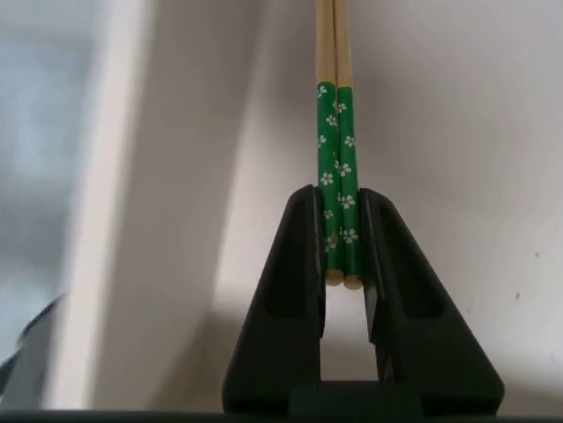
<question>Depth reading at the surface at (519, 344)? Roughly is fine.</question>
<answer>~249mm</answer>
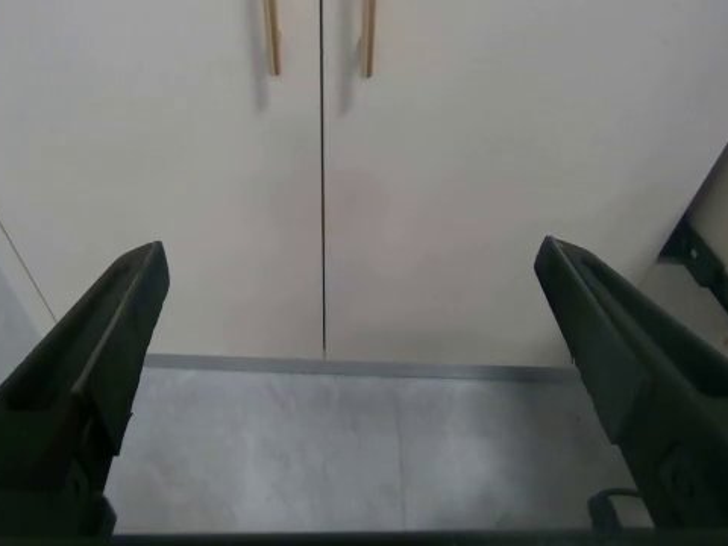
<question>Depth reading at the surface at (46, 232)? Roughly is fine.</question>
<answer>~553mm</answer>
